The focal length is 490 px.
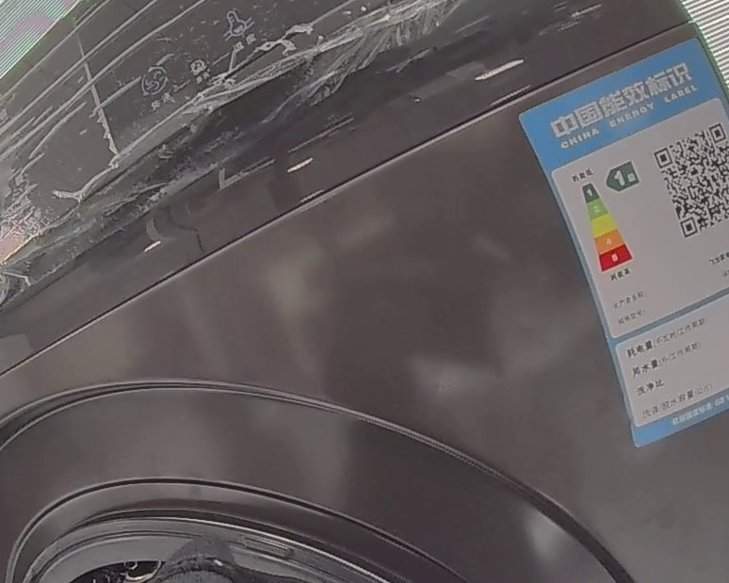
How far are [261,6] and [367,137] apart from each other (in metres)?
0.05

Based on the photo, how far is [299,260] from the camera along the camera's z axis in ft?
0.52

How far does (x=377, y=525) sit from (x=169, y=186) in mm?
146

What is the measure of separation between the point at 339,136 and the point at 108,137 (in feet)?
0.26

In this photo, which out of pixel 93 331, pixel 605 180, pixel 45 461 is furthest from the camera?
pixel 45 461

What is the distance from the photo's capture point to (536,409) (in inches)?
6.17

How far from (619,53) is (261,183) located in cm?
11.7

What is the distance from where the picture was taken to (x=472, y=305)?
0.15 metres

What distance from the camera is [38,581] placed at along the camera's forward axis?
205 mm

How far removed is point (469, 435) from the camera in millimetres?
161

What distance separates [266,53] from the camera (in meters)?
0.14

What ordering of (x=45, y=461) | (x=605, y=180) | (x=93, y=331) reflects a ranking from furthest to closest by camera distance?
(x=45, y=461), (x=93, y=331), (x=605, y=180)

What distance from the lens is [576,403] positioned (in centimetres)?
15.5

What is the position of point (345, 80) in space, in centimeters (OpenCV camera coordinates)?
(-0.4, -6.3, 14.4)

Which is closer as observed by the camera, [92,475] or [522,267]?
[522,267]

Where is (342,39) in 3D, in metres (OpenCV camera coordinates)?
(-0.003, -0.073, 0.137)

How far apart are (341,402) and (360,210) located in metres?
0.06

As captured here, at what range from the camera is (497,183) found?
148 mm

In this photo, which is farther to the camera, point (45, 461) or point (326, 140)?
point (45, 461)

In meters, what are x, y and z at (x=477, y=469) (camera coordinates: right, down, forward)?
(0.041, 0.059, 0.164)

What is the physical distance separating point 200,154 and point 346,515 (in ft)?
0.47

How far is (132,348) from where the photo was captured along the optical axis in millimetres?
170
